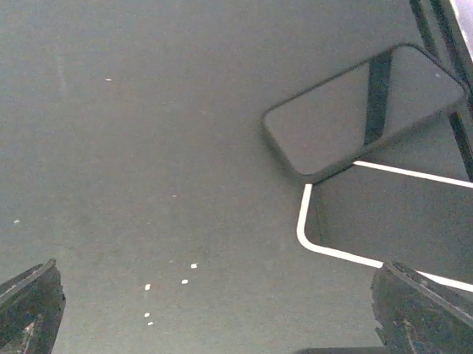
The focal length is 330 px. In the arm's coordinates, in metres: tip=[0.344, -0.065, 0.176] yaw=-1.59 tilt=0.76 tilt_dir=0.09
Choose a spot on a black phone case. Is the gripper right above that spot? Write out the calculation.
Black phone case: pixel (334, 168)
Going straight down, the gripper lands at: (240, 274)
Offset right in the image ≈ 0.076 m
Offset up in the image ≈ 0.079 m
Image right, in the arm's axes = (cos(yaw), sin(yaw)) = (cos(-1.59), sin(-1.59)) = (-0.019, -1.000)
Image up, in the arm's axes = (-sin(yaw), cos(yaw)) = (1.000, -0.019)
Move = offset right × image right + offset up × image up = 0.076 × (-0.019, -1.000) + 0.079 × (1.000, -0.019) = (0.078, -0.078) m
Target = tip + move = (0.344, -0.065) + (0.078, -0.078) = (0.422, -0.143) m
Length of the move = √(0.078² + (-0.078)²) = 0.110 m
Lined up (within 0.02 m)? 0.110 ≥ 0.02, so no
